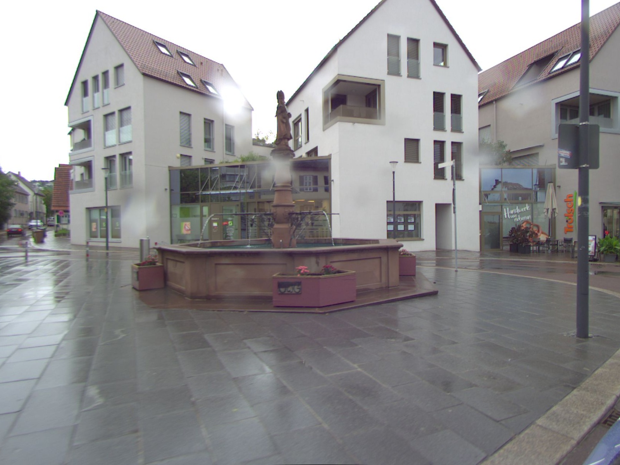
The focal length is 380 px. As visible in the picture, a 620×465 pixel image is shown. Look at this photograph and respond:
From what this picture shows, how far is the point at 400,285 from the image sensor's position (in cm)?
840

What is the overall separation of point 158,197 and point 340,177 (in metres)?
12.6

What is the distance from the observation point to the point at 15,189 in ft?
242

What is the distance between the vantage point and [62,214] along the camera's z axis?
51064 mm

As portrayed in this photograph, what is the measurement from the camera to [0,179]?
209 feet

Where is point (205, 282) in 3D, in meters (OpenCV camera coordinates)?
(-2.00, 0.92, 7.47)

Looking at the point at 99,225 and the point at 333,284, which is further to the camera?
the point at 99,225

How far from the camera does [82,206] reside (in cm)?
3002

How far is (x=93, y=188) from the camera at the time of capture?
94.6 feet

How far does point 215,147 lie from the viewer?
29.7m

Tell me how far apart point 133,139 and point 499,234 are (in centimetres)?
2548

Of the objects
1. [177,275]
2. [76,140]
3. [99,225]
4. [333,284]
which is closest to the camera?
[333,284]

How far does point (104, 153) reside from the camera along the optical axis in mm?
27967

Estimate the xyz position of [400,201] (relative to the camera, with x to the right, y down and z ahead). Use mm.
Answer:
(5403, -1792, 22738)

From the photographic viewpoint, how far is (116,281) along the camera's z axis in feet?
32.6

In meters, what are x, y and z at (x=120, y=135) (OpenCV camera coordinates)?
(-13.10, -6.45, 26.99)

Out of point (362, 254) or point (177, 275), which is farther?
point (177, 275)

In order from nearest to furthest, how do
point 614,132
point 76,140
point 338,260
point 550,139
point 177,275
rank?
1. point 338,260
2. point 177,275
3. point 614,132
4. point 550,139
5. point 76,140

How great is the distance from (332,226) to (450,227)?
7730 millimetres

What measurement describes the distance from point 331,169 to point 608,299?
53.8ft

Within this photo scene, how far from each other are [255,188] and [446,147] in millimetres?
12167

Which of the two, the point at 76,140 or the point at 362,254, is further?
the point at 76,140

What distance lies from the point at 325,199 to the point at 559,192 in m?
15.3
